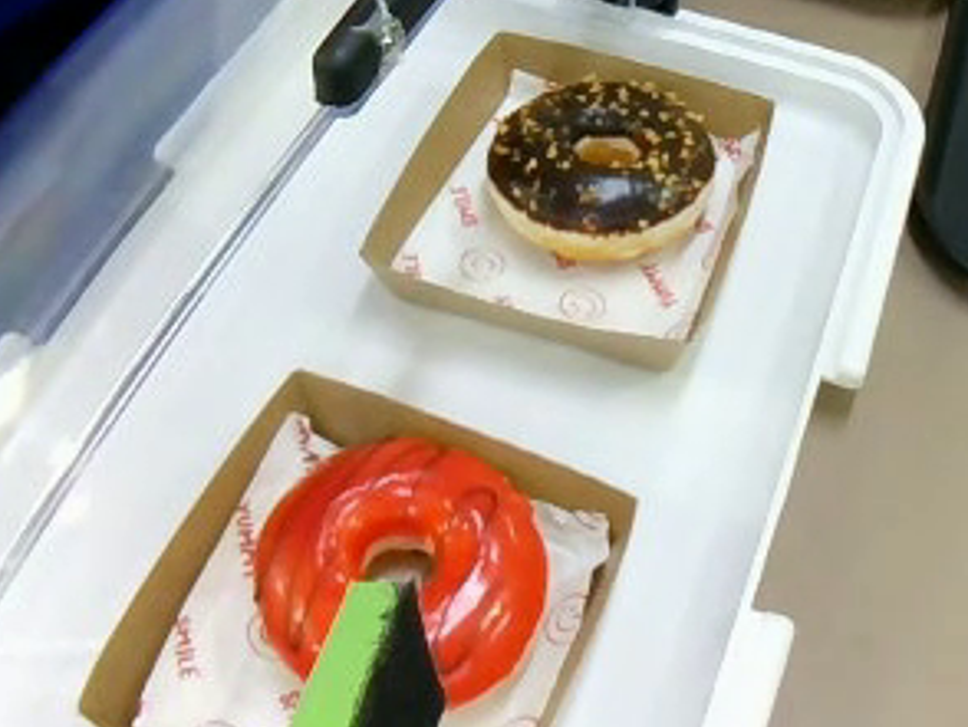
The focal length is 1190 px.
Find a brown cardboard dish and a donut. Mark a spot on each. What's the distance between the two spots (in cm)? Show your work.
Brown cardboard dish: pixel (344, 412), depth ≈ 40.0 cm
Donut: pixel (416, 495), depth ≈ 36.4 cm
Offset in the image plane ≈ 3.9 cm
Depth offset = 40.0 - 36.4 = 3.6 cm
Total distance = sqrt(offset in the image plane^2 + depth offset^2) = sqrt(3.9^2 + 3.6^2) = 5.3 cm
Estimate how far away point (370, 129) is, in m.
0.523
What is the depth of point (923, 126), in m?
0.556
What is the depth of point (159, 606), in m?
0.345
